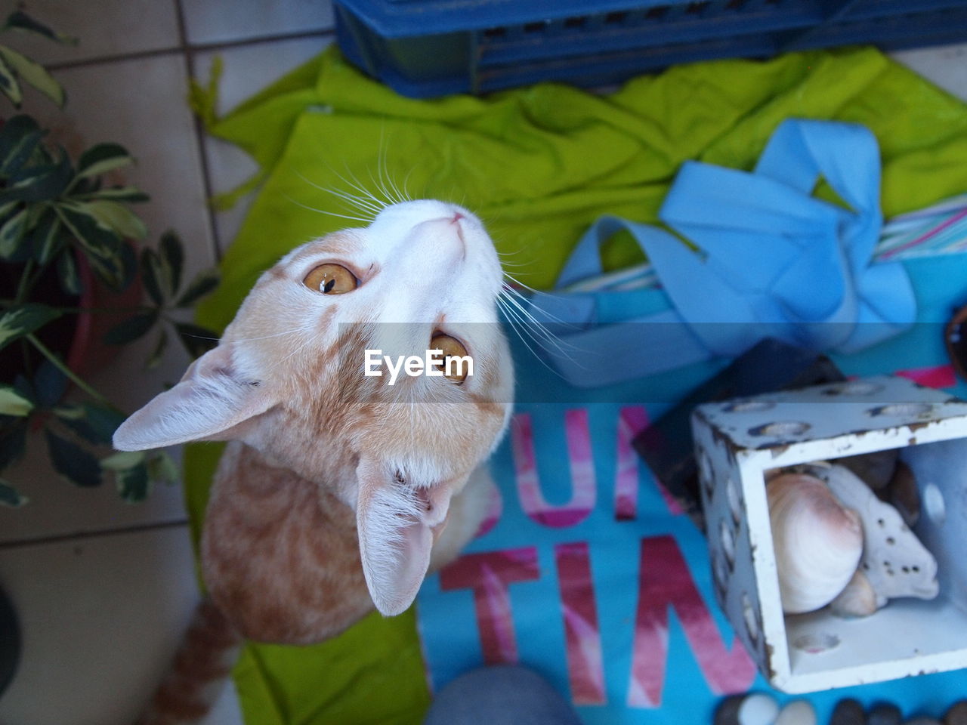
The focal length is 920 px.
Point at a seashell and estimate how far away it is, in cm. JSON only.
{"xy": [810, 541], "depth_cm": 48.7}
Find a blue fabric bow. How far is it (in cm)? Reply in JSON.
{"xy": [741, 265], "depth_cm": 64.3}
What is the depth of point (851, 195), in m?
0.628
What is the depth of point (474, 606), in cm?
64.2
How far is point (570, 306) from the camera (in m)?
0.631
